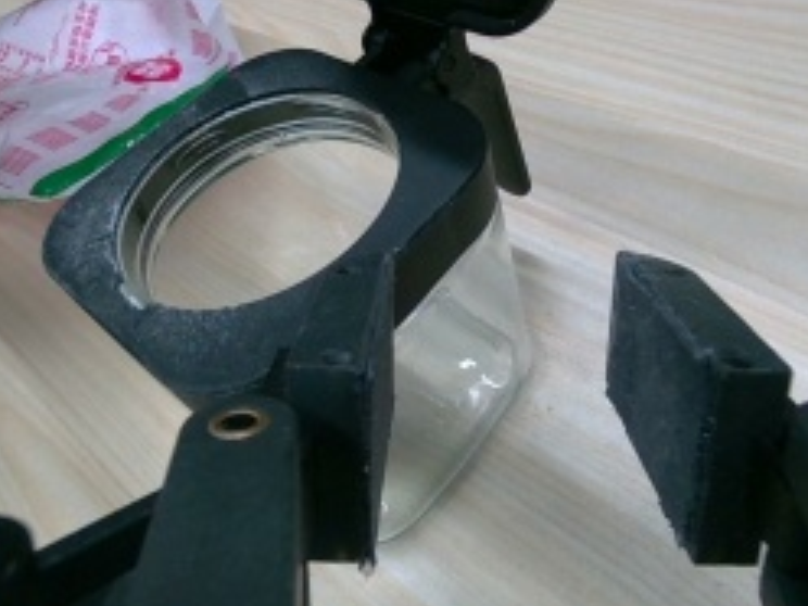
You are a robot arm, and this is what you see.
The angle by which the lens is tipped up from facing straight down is 39°.
